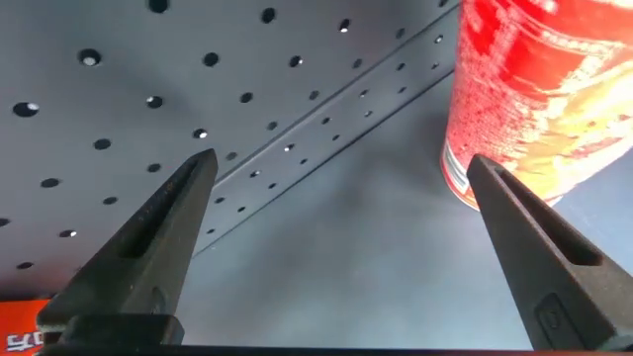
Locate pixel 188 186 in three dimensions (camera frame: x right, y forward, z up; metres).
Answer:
(-0.041, 0.104, 0.000)

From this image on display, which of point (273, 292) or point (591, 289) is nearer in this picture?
point (591, 289)

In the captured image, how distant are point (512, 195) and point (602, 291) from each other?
0.04m

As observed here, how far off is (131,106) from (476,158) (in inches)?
4.98

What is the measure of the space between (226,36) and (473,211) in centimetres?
15.6

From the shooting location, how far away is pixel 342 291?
7.45 inches

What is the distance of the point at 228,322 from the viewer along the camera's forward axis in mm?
200

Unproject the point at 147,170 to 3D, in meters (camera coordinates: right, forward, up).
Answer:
(-0.075, 0.143, 0.007)

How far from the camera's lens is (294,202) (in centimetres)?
21.4

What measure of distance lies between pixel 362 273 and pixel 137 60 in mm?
151

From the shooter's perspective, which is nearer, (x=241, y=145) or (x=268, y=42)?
(x=268, y=42)

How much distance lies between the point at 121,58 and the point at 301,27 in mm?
66

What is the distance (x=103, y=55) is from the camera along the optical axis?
98 millimetres

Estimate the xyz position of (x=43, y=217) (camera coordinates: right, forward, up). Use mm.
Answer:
(-112, 131, -13)

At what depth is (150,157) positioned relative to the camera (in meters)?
0.14

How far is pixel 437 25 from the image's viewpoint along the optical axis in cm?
16.9

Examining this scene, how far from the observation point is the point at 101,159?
0.412ft

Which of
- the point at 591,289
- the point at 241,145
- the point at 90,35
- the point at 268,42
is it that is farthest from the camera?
the point at 241,145

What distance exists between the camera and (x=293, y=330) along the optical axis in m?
0.19

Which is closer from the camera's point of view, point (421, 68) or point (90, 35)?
point (90, 35)

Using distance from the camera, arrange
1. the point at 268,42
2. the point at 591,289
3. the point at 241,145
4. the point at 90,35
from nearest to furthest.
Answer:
the point at 591,289 → the point at 90,35 → the point at 268,42 → the point at 241,145

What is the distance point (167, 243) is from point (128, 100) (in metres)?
0.06

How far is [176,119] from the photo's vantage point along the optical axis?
0.13m
